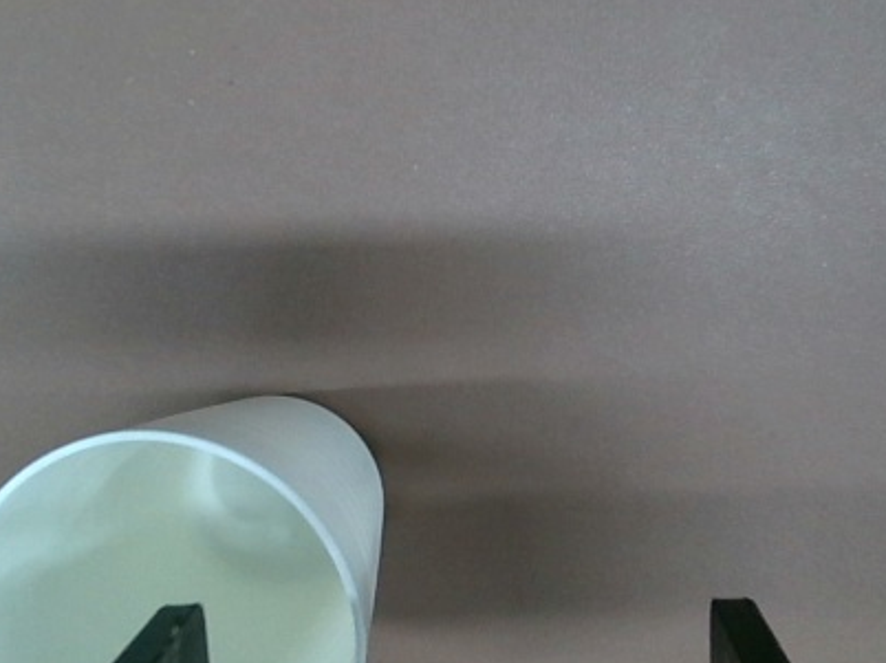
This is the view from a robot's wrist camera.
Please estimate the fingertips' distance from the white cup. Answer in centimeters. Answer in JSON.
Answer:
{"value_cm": 9.2}
